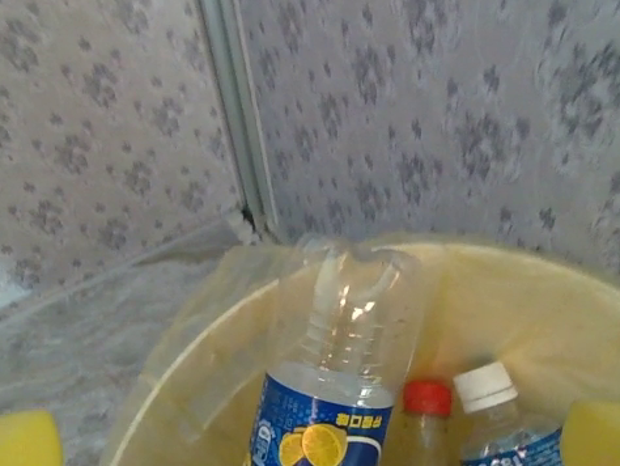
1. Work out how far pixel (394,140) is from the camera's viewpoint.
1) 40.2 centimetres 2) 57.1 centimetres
1
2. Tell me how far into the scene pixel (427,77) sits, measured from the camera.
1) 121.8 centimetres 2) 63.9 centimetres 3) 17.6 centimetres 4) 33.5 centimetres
4
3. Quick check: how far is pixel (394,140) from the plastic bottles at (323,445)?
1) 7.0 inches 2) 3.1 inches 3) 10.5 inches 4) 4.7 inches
3
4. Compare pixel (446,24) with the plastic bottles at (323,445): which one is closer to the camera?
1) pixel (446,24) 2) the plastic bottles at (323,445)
2
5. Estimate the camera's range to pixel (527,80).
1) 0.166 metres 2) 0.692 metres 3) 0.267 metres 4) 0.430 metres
3
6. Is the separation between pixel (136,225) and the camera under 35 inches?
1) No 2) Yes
2
